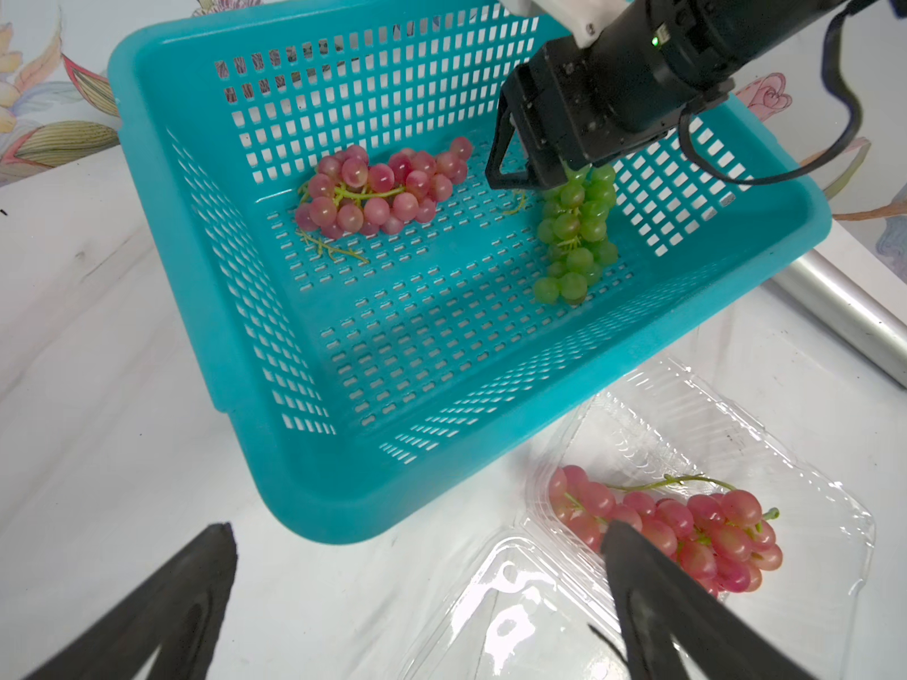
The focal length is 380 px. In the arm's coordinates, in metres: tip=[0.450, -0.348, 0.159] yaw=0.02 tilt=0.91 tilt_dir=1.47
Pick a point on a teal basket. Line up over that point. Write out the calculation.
Teal basket: at (329, 505)
Where the gripper would land: (384, 529)
Offset right in the image ≈ -0.027 m
Offset up in the image ≈ 0.010 m
Image right, in the arm's axes = (cos(yaw), sin(yaw)) = (cos(0.02), sin(0.02)) = (1.000, 0.020)
Image up, in the arm's axes = (-sin(yaw), cos(yaw)) = (-0.020, 1.000)
Move = offset right × image right + offset up × image up = -0.027 × (1.000, 0.020) + 0.010 × (-0.020, 1.000) = (-0.027, 0.009) m
New position = tip + move = (0.450, -0.348) + (-0.027, 0.009) = (0.423, -0.339) m
Distance to move = √((-0.027)² + 0.009²) = 0.028 m
Already lined up (within 0.02 m)? 0.028 ≥ 0.02, so no
